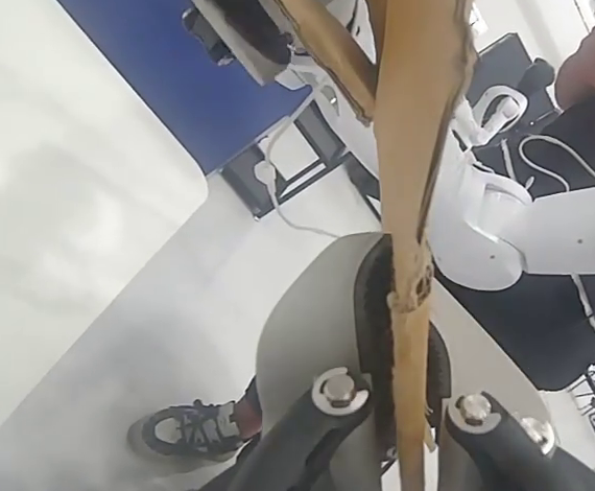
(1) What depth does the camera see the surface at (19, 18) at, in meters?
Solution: 0.57
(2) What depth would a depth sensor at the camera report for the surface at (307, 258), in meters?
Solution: 2.38
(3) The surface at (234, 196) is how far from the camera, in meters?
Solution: 2.15
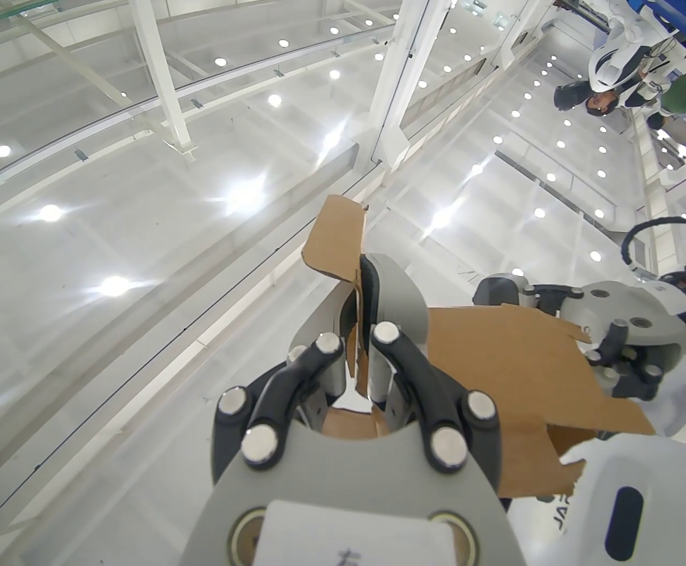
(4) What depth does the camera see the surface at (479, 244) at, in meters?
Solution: 4.60
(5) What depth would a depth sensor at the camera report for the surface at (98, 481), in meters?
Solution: 2.93
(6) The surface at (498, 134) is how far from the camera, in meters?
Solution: 5.57
